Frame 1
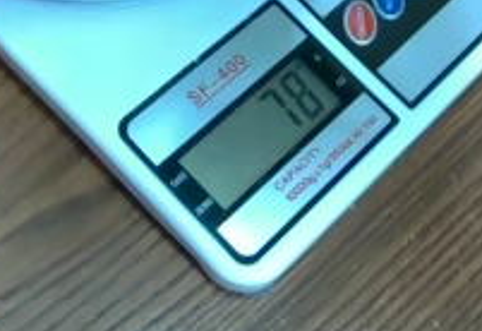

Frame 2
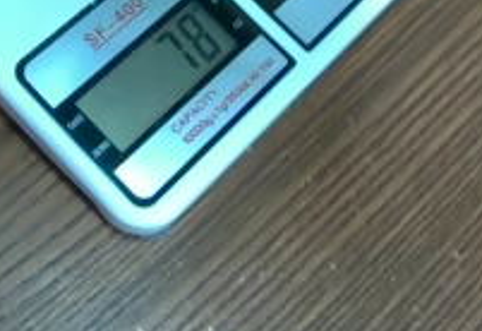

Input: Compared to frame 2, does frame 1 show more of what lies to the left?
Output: Yes
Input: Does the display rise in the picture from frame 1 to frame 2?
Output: Yes
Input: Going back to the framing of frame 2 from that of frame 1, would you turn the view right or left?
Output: Right
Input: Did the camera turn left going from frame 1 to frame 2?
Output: No
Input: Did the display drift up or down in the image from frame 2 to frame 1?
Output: Down
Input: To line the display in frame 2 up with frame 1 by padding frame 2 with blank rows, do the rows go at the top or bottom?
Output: Top
